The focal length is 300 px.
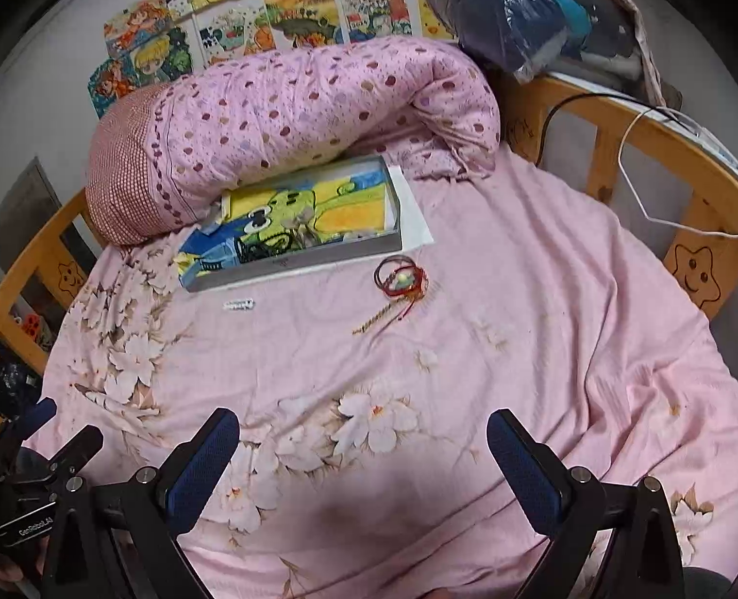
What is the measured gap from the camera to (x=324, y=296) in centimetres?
35.8

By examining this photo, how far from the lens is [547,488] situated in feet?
0.19

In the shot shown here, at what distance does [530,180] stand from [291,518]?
0.56m

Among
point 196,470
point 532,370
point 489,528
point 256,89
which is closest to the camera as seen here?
point 196,470

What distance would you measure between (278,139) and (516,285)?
1.421 ft

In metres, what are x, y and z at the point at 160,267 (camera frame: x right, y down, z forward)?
(-0.407, -0.073, 0.481)

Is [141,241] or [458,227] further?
[141,241]

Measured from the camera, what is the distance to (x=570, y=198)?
38.3 centimetres

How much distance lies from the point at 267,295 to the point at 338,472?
24.6 cm

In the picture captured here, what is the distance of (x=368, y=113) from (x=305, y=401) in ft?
1.47

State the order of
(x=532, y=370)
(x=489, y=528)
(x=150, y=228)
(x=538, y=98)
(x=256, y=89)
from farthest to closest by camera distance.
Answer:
(x=150, y=228) → (x=256, y=89) → (x=538, y=98) → (x=532, y=370) → (x=489, y=528)

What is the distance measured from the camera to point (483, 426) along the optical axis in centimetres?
21.8

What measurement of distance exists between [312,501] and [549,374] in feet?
0.77

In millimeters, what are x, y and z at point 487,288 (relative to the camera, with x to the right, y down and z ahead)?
(132, -14, 314)

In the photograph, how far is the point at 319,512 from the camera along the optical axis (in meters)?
0.19

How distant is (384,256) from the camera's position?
0.39 meters

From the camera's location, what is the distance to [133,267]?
0.51 meters

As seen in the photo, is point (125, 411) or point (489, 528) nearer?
point (489, 528)

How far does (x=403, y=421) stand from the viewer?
0.24m

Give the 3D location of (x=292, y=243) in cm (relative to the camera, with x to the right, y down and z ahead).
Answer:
(-11.7, -8.7, 44.3)

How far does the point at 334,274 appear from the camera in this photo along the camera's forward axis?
382 mm

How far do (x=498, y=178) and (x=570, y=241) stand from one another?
19.6cm

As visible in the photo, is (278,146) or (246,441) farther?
(278,146)
